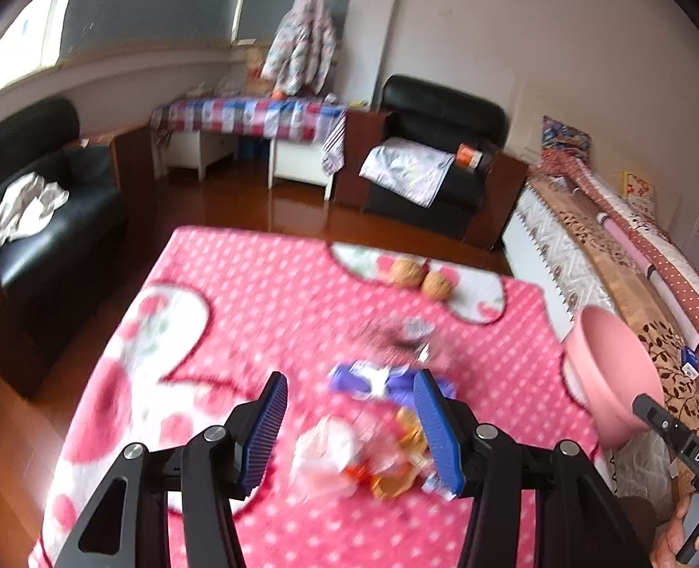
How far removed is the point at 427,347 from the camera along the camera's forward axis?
0.779ft

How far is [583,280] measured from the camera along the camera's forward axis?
0.68 meters

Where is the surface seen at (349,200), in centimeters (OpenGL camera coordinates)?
(0.1, 45.2, -154.5)

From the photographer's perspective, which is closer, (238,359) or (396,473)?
(396,473)

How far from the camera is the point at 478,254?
145.4cm

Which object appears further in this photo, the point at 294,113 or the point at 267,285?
the point at 294,113

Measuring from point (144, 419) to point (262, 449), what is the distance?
0.17 metres

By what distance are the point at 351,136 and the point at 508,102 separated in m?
1.22

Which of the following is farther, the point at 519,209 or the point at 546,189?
the point at 519,209

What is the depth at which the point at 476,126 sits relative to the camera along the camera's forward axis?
153.9 centimetres

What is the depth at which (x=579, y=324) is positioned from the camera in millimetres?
298

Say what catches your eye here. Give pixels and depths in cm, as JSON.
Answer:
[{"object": "pink dotted blanket", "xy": [270, 314], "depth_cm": 28.0}]

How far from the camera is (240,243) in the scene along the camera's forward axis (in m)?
0.34

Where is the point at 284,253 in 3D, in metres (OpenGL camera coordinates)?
(-0.077, 0.036, -0.343)

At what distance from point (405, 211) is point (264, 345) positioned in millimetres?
1359

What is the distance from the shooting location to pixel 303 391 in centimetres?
22.5

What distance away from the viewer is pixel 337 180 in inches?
58.73

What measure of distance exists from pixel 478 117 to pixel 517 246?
3.032 ft
